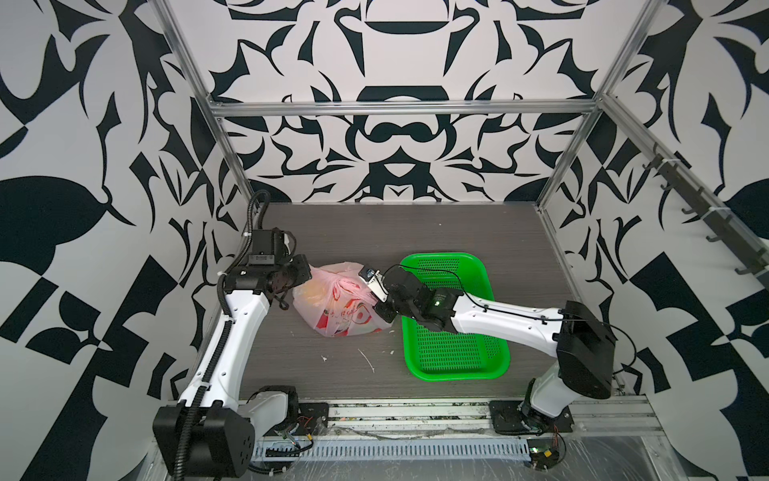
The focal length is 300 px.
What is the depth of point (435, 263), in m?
0.982
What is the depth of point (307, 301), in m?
0.799
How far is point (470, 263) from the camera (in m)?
0.964
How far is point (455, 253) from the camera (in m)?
0.984
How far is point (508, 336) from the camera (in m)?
0.517
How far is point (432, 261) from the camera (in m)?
0.979
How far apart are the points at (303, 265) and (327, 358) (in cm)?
31.1
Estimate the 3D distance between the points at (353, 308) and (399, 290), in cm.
26.0
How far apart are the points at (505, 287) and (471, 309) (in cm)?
39.1
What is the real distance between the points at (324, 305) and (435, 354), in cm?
34.2
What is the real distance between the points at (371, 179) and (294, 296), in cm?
56.8
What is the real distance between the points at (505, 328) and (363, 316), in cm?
43.4
